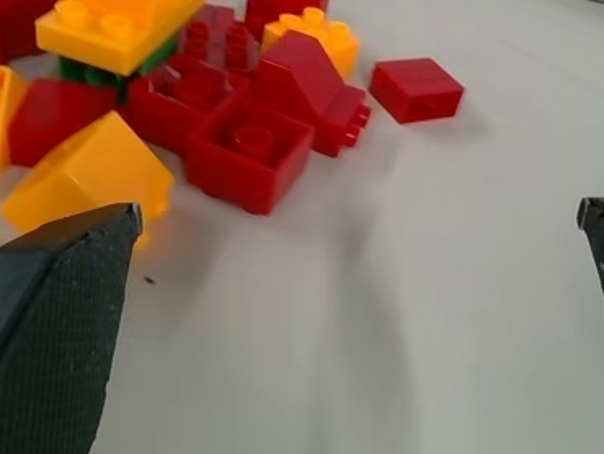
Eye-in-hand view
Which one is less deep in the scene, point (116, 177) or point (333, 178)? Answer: Point (116, 177)
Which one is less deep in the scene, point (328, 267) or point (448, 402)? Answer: Point (448, 402)
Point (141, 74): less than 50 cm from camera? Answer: Yes
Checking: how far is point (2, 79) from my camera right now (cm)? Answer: 19.6 cm
